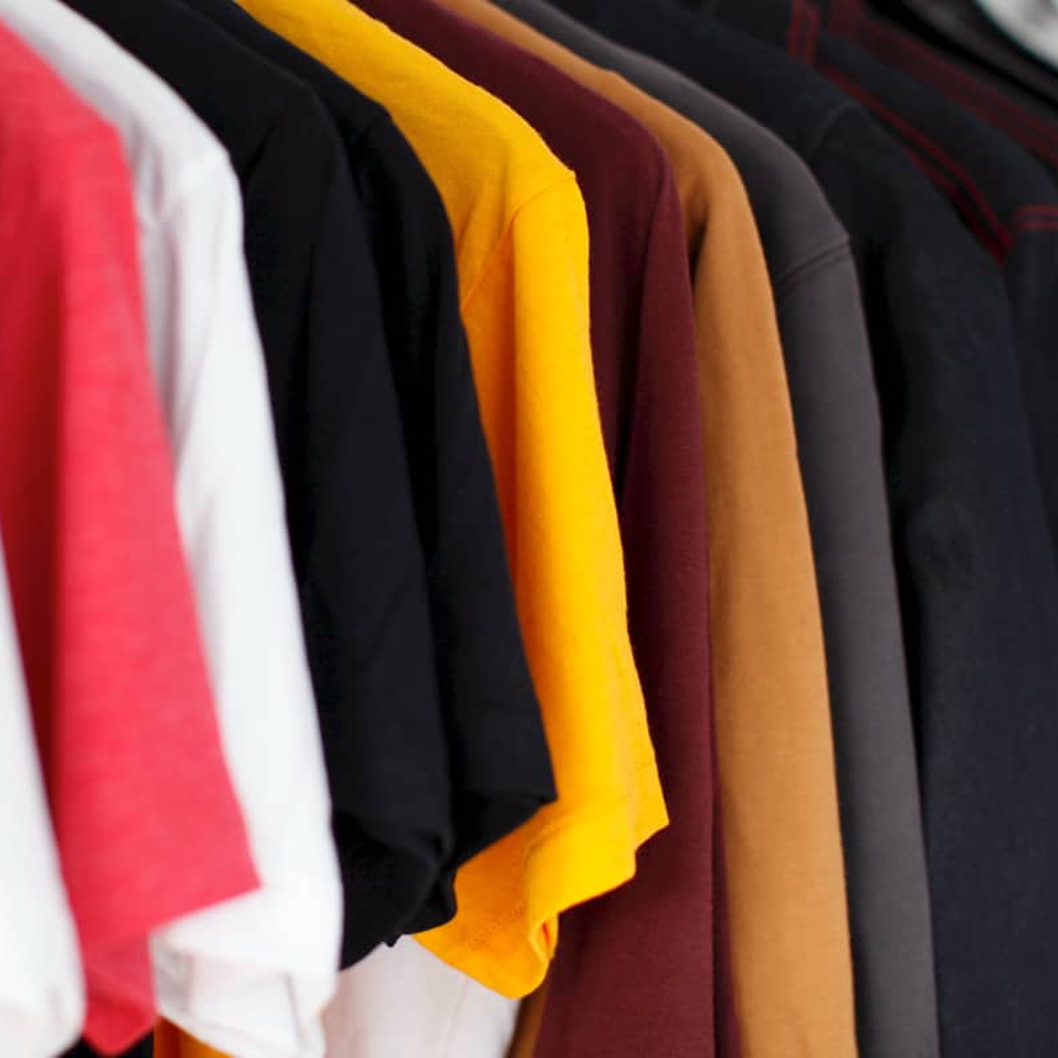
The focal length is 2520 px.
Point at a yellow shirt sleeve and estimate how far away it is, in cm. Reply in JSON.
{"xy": [550, 605], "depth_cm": 67.1}
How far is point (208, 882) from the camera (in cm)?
56.8
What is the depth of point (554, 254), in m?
0.678
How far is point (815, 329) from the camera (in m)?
0.787
